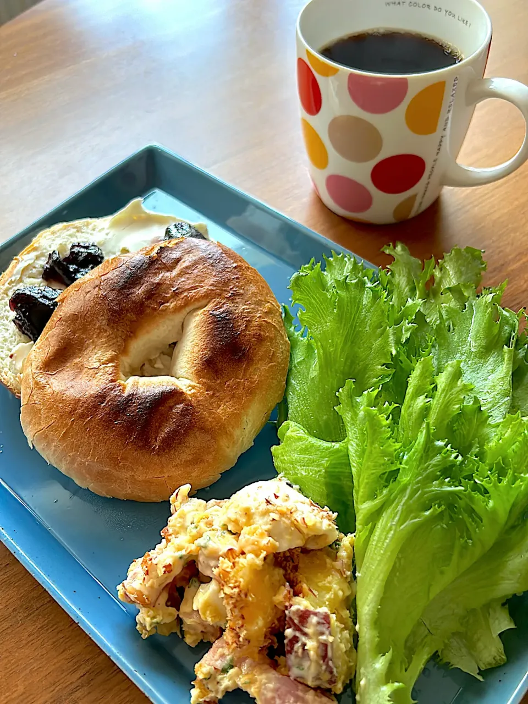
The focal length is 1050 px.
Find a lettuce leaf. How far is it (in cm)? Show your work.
Position in the image: (334, 342)
Opposite edges: (318, 436), (347, 258)
Span in pixels = sqrt((347 - 318)^2 + (436 - 258)^2) = 180 px
True span ≈ 7.0 cm
Distance from the camera = focal length * true span / span in pixels = 1050 * 7.0 / 180 = 40.8 cm
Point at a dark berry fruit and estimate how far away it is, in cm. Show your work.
Position in the image: (72, 263)
Opposite edges: (42, 276), (100, 251)
Span in pixels = sqrt((100 - 42)^2 + (276 - 251)^2) = 63 px
True span ≈ 2.8 cm
Distance from the camera = focal length * true span / span in pixels = 1050 * 2.8 / 63 = 46.7 cm
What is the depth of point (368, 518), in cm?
35.5
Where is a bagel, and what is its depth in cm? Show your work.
Position in the image: (149, 379)
Opposite edges: (50, 462), (263, 280)
Span in pixels = sqrt((263 - 50)^2 + (462 - 280)^2) = 280 px
True span ≈ 10.9 cm
Distance from the camera = focal length * true span / span in pixels = 1050 * 10.9 / 280 = 40.9 cm
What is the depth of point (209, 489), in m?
0.41
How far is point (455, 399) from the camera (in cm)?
36.0
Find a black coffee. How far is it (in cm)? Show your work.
Position in the image: (392, 52)
Opposite edges: (322, 49), (461, 55)
Span in pixels = sqrt((461 - 322)^2 + (55 - 49)^2) = 139 px
True span ≈ 6.0 cm
Distance from the camera = focal length * true span / span in pixels = 1050 * 6.0 / 139 = 45.3 cm
